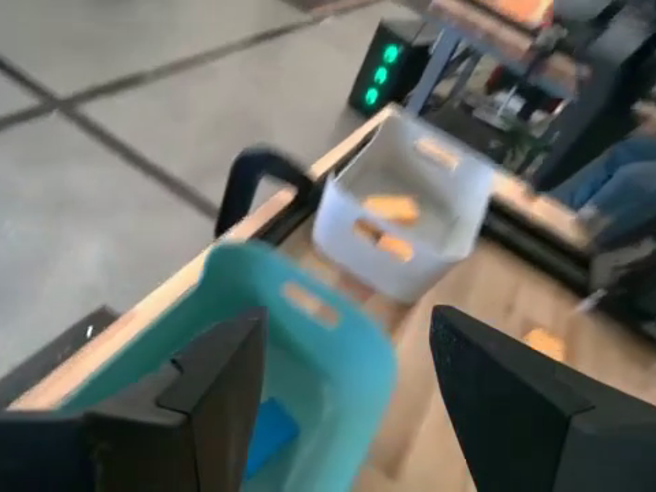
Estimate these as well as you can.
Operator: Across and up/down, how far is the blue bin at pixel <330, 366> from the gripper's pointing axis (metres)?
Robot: left: 0.001 and down: 0.134
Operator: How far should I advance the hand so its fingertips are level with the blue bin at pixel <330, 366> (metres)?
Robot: 0.177
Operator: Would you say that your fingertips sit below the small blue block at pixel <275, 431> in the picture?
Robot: no
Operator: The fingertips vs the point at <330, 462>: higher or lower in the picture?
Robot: higher
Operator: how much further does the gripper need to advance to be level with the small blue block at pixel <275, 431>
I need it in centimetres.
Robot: 13.0
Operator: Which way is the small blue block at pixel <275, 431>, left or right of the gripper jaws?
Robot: left
